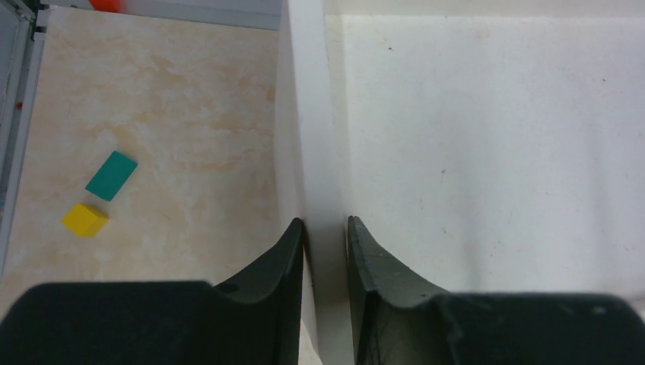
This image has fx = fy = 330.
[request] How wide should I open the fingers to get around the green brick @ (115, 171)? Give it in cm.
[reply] 2.8 centimetres.
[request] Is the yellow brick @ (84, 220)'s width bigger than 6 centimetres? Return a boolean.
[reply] False
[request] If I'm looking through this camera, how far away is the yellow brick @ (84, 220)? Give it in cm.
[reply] 32.7 centimetres.
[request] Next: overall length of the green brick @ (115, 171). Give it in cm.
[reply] 5.0 centimetres.
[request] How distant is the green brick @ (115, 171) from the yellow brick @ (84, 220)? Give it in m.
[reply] 0.058 metres.
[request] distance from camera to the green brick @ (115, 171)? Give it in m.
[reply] 0.353 metres.
